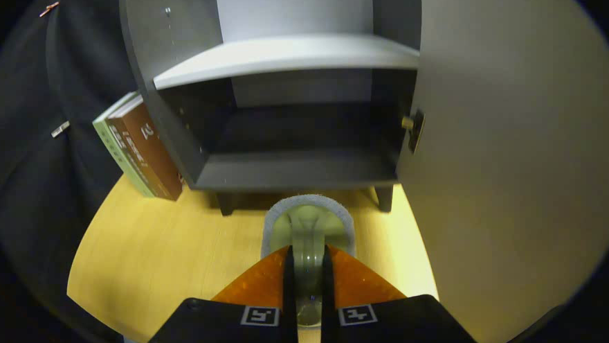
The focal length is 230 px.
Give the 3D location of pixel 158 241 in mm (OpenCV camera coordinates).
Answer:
(-301, 172, 378)

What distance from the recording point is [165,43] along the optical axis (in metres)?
0.221

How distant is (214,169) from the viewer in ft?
1.182

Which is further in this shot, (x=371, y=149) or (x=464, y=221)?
(x=371, y=149)

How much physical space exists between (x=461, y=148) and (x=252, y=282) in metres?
0.185

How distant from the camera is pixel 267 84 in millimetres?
481

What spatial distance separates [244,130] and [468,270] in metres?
0.444

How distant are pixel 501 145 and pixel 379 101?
0.334 metres

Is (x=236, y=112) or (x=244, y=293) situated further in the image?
(x=236, y=112)

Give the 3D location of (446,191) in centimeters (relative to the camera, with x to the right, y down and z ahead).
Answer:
(13.3, 2.4, 18.3)

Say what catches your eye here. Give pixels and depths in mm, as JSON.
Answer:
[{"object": "table", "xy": [165, 249], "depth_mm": 365}, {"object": "cabinet", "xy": [290, 104], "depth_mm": 513}]

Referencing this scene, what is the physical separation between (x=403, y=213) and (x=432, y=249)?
0.640 ft

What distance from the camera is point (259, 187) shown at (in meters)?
0.328

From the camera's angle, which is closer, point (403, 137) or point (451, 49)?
point (451, 49)

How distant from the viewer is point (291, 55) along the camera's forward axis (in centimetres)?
21.0

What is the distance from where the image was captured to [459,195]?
16.3 cm

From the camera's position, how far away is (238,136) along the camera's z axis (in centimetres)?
42.7

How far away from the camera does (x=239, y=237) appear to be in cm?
38.7
